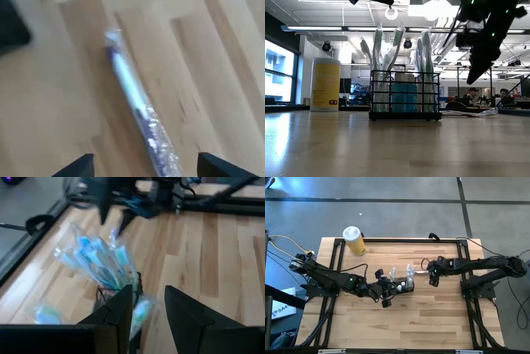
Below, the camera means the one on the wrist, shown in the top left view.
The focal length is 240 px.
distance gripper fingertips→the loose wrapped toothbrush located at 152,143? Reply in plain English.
Distance from the fingertips to the loose wrapped toothbrush located at 152,143: 96 mm.
